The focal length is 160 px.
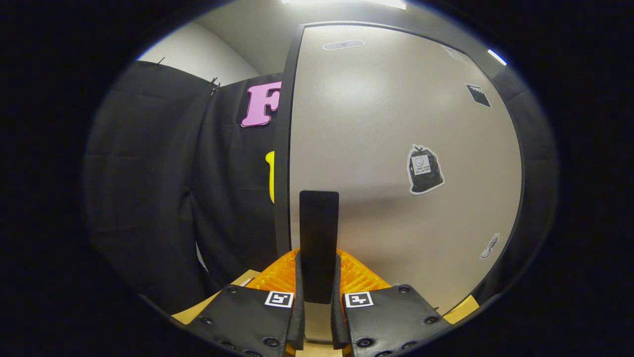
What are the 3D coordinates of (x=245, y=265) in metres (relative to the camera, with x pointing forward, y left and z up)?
(0.778, 0.449, -0.588)

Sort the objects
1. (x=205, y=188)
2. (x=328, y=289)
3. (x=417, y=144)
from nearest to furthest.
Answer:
(x=328, y=289)
(x=417, y=144)
(x=205, y=188)

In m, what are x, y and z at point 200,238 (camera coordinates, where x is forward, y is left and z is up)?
(0.750, 0.758, -0.412)

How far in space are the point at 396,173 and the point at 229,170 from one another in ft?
2.777

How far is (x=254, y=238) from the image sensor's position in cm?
77.3

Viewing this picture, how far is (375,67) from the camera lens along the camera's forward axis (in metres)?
0.151

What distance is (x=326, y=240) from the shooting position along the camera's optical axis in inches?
4.77

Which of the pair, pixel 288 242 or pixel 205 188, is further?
pixel 205 188

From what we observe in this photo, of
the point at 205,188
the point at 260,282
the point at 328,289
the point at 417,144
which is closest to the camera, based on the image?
the point at 260,282

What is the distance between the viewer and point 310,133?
160 mm

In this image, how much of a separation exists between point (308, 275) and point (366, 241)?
0.238 feet

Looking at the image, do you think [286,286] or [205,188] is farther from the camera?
[205,188]

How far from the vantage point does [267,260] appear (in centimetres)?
78.0

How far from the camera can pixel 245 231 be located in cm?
77.1

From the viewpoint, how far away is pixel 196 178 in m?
0.773

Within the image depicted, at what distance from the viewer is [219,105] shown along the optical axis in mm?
803

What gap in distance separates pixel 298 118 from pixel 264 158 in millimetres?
667

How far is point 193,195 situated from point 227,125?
533 mm

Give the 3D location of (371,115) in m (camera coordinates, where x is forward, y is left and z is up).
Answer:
(0.153, -0.059, 0.084)

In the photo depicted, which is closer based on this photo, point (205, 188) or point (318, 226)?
point (318, 226)

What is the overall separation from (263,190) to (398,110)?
0.743m

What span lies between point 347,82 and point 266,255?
0.937 m

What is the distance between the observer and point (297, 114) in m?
0.161
